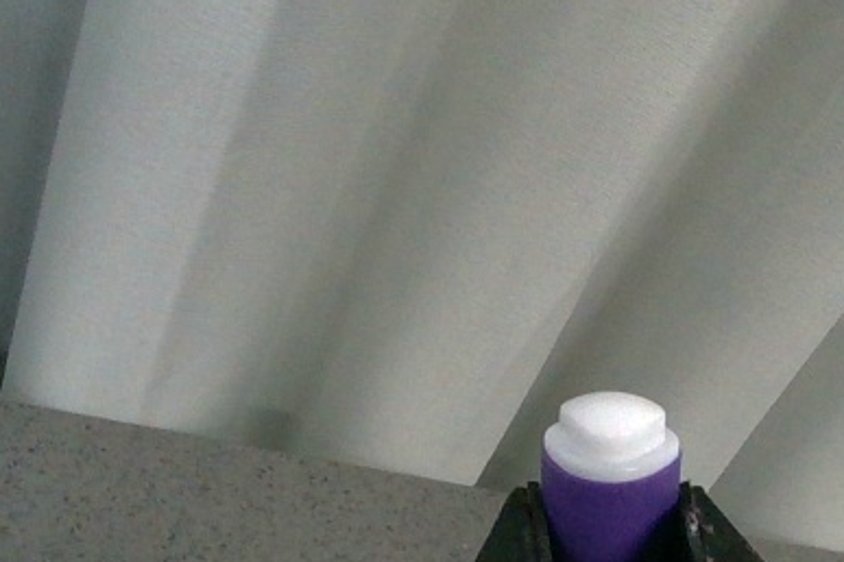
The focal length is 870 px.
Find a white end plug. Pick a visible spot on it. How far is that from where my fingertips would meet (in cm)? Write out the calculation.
Where the fingertips would meet: at (596, 522), depth ≈ 10.2 cm
White end plug: at (611, 432), depth ≈ 8.9 cm
Forward = object depth - fingertip depth = 8.9 - 10.2 = -1.3 cm
Right of the fingertips ≈ 0.0 cm
Down from the fingertips ≈ -1.2 cm
Total distance = sqrt(forward^2 + right^2 + down^2) = sqrt((-1.3)^2 + 0.0^2 + (-1.2)^2) = 1.8 cm
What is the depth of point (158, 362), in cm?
38.0
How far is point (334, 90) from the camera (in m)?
0.347
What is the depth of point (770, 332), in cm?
45.0
